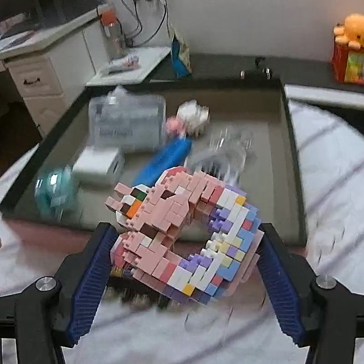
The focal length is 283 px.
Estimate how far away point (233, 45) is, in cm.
126.2
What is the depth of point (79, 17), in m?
1.135
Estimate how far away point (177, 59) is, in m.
1.128
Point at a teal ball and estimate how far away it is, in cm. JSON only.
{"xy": [52, 190], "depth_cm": 25.7}
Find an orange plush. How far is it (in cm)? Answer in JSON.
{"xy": [358, 29], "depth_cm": 82.4}
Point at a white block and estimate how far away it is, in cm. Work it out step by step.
Location: (98, 168)
Endpoints: (96, 186), (99, 148)
Size in the image = √((99 − 96)² + (186 − 148)²) = 38 px
Real size ≈ 4.4 cm
Depth = focal length × real size ÷ size in the image = 283 × 4.4 ÷ 38 = 32.8 cm
